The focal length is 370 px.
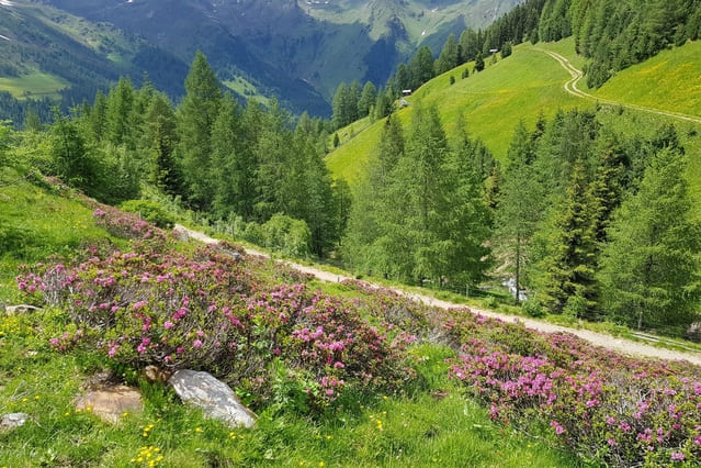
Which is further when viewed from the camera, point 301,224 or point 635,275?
point 301,224

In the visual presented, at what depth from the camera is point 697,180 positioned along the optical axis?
4694 centimetres

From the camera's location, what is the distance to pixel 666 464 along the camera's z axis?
5133 mm

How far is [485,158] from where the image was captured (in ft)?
251

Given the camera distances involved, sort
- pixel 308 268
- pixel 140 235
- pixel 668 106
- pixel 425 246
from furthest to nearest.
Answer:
pixel 668 106 → pixel 425 246 → pixel 308 268 → pixel 140 235

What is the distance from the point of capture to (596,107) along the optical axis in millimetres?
69125

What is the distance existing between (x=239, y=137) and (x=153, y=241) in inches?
1534

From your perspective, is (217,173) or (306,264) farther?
(217,173)

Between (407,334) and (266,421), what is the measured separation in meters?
6.10

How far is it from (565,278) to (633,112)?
161 feet

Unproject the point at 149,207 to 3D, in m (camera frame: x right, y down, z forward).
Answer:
(-13.47, -1.80, 24.84)

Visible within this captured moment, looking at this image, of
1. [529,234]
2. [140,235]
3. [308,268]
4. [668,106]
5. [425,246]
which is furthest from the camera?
[668,106]

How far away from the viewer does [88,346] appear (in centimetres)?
543

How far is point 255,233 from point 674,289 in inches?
1409

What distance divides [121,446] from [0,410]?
5.31ft

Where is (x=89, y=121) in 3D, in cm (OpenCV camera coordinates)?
(-4347, -1872, 6166)

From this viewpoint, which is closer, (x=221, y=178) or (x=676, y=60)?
(x=221, y=178)

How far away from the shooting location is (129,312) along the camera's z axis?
18.2 feet

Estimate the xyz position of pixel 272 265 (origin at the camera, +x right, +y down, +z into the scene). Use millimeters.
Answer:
(-4292, 1723, 20406)

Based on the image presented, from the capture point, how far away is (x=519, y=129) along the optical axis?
238 feet

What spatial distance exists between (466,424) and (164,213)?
25349 mm

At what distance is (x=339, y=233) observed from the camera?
183 ft

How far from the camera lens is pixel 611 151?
46.3 metres
